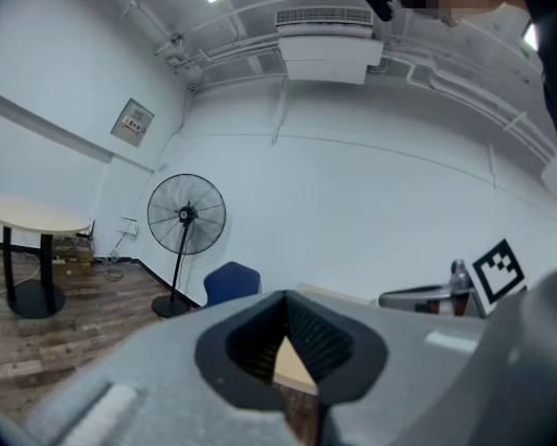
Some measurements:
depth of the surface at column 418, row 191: 117 centimeters.
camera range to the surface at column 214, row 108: 202 centimeters.
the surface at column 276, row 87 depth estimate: 175 centimeters.
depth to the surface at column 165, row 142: 207 centimeters.
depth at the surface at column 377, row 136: 134 centimeters.
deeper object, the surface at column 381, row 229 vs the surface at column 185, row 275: The surface at column 185, row 275.
